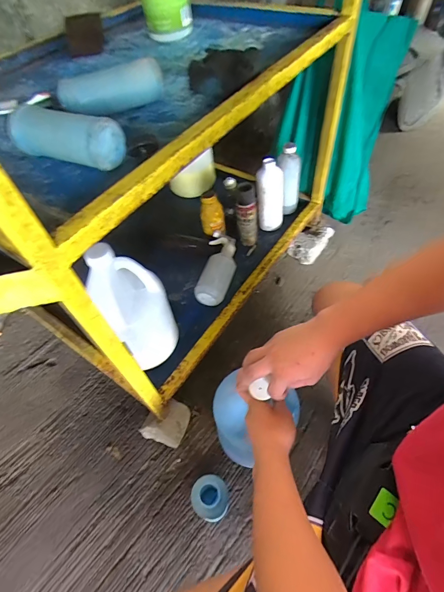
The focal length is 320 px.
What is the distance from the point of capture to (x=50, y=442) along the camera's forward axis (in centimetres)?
71.4

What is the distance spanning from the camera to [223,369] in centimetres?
79.7

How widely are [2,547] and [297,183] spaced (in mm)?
1044

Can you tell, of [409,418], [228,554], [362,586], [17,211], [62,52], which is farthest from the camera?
[62,52]

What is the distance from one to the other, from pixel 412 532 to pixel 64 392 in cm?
74.6

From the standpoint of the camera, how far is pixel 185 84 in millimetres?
534

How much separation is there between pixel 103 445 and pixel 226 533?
1.015ft

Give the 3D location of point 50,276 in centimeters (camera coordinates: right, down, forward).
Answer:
(-16.1, -1.8, 30.4)

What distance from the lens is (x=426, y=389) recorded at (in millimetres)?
443

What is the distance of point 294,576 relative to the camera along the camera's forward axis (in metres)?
0.261

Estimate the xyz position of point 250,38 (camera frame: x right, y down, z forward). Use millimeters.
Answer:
(55, -506, 636)

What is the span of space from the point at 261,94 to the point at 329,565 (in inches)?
21.54

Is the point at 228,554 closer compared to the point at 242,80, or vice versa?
the point at 242,80

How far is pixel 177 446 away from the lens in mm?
686

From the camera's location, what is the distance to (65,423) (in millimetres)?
739

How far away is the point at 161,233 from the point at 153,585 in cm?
75.5

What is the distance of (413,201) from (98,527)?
4.449 ft

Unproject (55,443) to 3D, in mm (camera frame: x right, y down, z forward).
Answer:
(-365, 324, 711)

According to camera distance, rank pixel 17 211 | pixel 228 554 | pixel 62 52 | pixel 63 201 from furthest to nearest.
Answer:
pixel 62 52 → pixel 228 554 → pixel 63 201 → pixel 17 211

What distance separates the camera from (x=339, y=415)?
0.479 meters

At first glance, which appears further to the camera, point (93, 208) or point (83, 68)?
point (83, 68)

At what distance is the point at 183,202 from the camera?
1024mm

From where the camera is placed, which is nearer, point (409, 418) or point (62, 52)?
point (409, 418)
